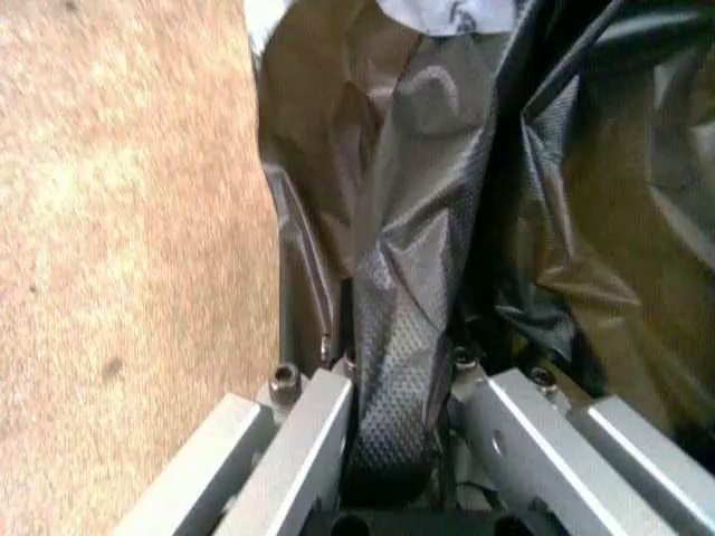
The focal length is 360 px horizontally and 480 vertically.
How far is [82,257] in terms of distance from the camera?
0.334 metres

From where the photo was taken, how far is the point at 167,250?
343 millimetres

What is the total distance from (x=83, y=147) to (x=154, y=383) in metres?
0.187

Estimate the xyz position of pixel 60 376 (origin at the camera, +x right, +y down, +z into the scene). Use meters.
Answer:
(-0.261, 0.071, 0.318)

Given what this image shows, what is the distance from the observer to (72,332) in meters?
0.324

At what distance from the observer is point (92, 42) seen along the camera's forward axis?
0.363 meters

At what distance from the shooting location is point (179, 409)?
0.324 metres

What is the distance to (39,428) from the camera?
0.311 meters

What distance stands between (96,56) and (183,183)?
136 millimetres

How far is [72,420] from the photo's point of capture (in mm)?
314

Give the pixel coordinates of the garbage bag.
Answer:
(413, 225)

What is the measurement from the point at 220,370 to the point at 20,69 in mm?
299

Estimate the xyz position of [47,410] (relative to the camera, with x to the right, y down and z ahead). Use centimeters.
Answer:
(-26.9, 9.2, 31.3)

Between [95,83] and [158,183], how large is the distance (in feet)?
0.337

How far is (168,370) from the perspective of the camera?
1.075 feet
